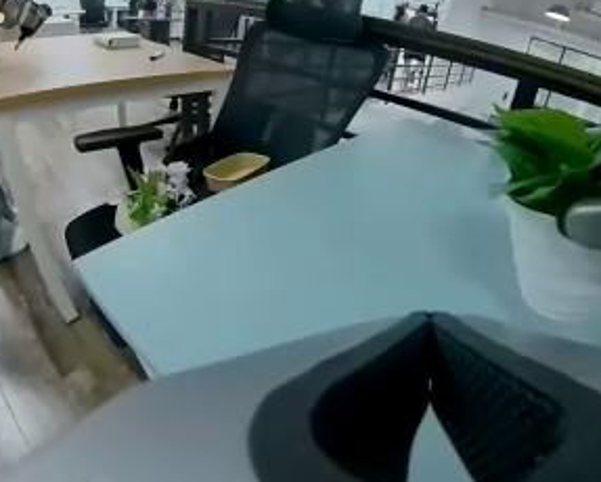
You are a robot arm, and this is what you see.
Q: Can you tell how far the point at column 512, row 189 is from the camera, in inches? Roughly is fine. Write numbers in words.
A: Seven inches
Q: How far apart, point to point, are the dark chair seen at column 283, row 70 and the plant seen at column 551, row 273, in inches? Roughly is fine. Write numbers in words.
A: Thirty-six inches
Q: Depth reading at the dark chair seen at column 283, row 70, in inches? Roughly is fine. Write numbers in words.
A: Thirty-five inches
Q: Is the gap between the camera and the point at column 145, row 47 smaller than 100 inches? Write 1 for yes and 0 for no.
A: 1
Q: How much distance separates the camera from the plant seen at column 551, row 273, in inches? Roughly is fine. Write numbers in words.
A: Seven inches
